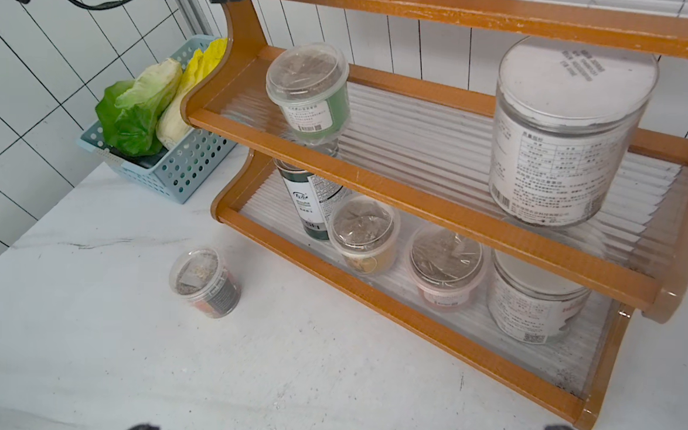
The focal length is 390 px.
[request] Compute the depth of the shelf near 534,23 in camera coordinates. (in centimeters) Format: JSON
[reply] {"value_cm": 20.7}
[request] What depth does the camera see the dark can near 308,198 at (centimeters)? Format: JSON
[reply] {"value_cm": 44.8}
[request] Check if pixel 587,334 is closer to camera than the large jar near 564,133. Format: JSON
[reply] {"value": false}
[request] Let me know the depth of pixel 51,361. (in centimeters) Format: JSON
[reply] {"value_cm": 51.3}
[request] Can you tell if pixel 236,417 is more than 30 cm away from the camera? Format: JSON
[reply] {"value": true}
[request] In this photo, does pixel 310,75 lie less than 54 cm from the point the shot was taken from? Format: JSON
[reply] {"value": true}
